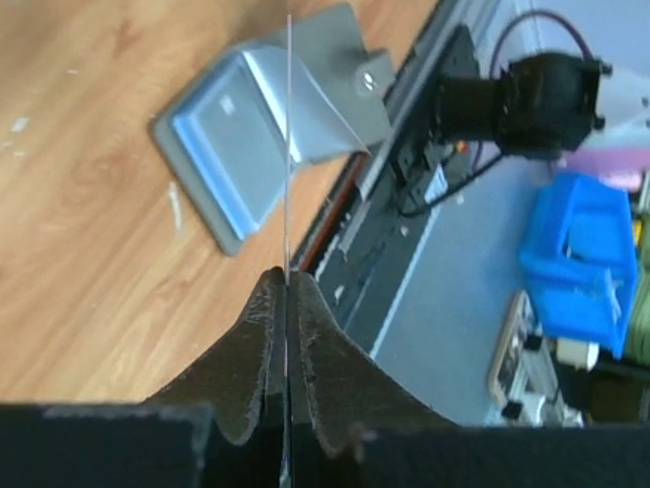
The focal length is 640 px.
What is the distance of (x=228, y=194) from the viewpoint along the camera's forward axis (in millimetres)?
387

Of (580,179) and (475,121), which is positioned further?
(580,179)

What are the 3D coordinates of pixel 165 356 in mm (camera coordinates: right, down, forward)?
(-94, 66, 379)

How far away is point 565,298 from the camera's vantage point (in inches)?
36.49

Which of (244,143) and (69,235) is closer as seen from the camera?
(69,235)

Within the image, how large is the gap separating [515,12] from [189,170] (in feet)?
1.938

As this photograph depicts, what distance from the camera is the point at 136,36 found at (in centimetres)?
33.0

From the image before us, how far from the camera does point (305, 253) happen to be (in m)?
0.492

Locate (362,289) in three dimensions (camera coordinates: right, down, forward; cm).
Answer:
(3.1, 3.8, 55.7)

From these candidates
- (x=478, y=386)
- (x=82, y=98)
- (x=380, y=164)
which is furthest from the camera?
(x=478, y=386)

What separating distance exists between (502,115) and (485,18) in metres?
0.204

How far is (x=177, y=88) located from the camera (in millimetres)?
359

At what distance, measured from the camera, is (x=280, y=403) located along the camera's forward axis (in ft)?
0.253

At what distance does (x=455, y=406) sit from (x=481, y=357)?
0.278ft

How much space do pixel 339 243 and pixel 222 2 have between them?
0.217m

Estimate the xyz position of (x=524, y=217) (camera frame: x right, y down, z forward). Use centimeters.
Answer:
(27.5, -3.7, 90.5)

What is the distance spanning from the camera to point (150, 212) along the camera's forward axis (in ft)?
1.162

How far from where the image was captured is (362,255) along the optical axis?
0.552m

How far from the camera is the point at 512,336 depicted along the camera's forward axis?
0.889 metres

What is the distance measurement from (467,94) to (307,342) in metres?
0.545

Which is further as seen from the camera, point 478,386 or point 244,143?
point 478,386

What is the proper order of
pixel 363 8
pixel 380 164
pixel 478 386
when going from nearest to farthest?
pixel 363 8, pixel 380 164, pixel 478 386

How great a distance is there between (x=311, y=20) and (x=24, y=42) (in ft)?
0.552
